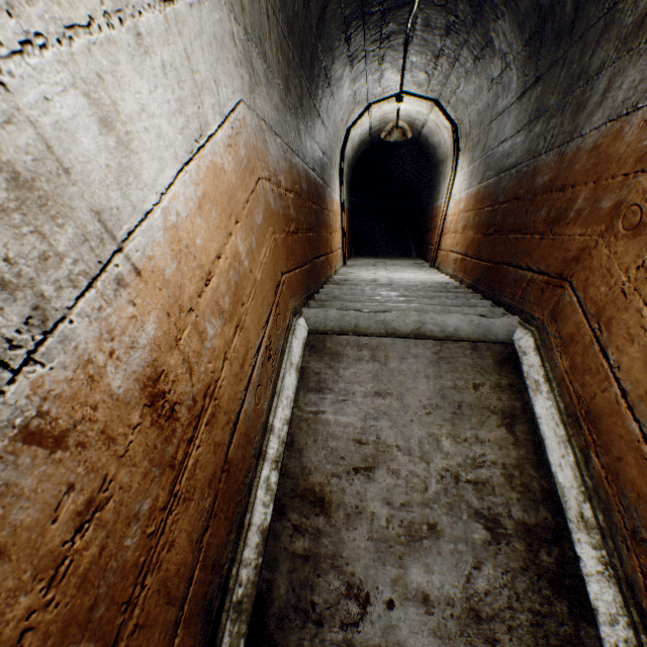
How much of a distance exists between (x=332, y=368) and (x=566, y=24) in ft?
8.41

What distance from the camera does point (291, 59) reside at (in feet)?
6.66

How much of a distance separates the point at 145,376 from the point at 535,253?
250 cm

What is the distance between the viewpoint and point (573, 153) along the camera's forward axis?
1.88 m

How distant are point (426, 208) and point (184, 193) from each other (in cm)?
721

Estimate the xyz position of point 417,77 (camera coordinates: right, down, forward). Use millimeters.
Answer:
(1071, -2819, 3705)

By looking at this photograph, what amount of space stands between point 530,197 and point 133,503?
290 centimetres

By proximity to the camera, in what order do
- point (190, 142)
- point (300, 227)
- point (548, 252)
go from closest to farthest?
point (190, 142), point (548, 252), point (300, 227)

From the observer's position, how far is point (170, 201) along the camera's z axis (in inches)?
36.3

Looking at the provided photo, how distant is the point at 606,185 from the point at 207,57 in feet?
6.15

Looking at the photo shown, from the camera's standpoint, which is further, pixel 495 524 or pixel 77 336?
pixel 495 524

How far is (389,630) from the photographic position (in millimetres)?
1462

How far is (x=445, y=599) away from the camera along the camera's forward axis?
1.51 meters

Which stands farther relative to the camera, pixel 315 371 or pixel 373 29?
pixel 373 29

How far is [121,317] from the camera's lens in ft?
2.50

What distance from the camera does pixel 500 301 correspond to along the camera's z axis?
2836mm

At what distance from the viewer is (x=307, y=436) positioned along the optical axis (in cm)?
205

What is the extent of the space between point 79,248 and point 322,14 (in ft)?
8.34

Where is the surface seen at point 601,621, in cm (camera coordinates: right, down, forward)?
(119, 128, 139)

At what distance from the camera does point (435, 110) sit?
4488 millimetres

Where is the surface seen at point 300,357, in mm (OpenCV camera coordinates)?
(-167, 249, 2379)

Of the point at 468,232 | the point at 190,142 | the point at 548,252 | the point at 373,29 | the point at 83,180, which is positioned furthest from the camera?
the point at 468,232

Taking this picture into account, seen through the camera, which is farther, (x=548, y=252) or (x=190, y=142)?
(x=548, y=252)
